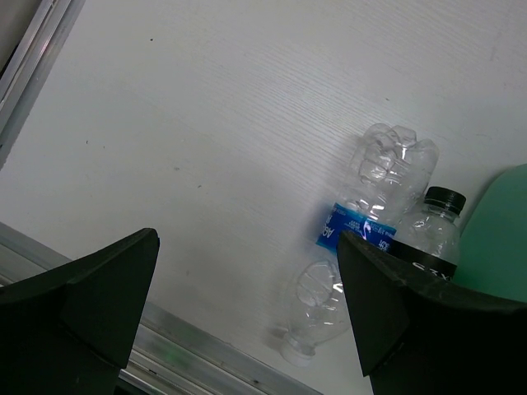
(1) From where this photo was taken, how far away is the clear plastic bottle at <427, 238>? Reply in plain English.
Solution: 27.5 centimetres or so.
